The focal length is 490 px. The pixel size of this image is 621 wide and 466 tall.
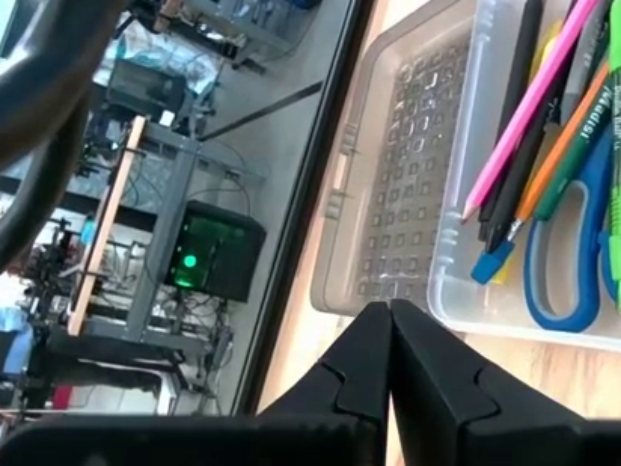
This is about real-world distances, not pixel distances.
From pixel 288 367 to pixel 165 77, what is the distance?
3.954 metres

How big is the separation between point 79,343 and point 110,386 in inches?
18.22

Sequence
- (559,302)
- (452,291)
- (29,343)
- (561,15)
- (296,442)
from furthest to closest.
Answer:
(29,343), (561,15), (452,291), (559,302), (296,442)

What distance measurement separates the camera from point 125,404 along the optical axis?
3.474 meters

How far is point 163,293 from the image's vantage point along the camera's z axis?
317.6 cm

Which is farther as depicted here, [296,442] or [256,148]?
[256,148]

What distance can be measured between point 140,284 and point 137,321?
22.9 centimetres

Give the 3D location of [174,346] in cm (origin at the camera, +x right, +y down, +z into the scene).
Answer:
(-86.1, 72.2, 316.9)

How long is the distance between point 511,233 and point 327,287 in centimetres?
15.8

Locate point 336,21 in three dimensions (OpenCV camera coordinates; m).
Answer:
(0.161, -1.242, 2.886)

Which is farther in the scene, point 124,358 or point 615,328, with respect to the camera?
point 124,358

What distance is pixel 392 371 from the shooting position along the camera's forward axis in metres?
0.086

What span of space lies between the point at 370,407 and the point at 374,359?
0.049ft

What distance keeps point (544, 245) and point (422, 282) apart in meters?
0.091

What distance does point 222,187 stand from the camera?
342.5cm

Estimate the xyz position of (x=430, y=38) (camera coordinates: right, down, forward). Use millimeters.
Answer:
(87, -141, 350)

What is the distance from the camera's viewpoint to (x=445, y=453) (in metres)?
0.064

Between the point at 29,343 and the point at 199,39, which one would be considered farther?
the point at 199,39

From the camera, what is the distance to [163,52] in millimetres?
3945

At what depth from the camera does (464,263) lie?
0.231 m

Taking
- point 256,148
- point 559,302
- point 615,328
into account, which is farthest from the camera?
point 256,148

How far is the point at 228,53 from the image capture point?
3756 mm

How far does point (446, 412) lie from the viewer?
6.2 centimetres
